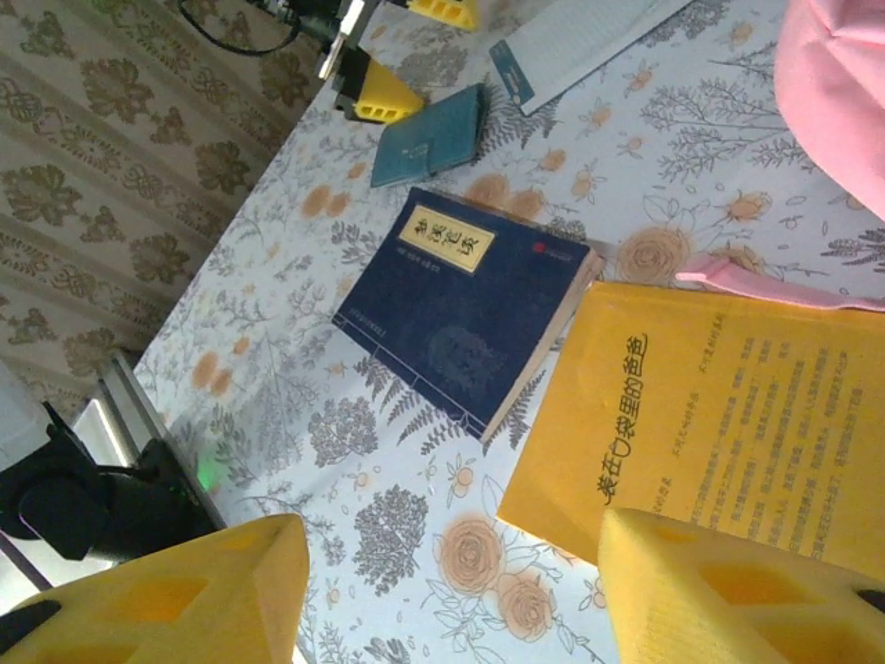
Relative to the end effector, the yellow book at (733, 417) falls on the right.
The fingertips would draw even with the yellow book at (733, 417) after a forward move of 13 cm.
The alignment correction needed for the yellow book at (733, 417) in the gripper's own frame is 12 cm to the right and 6 cm down.
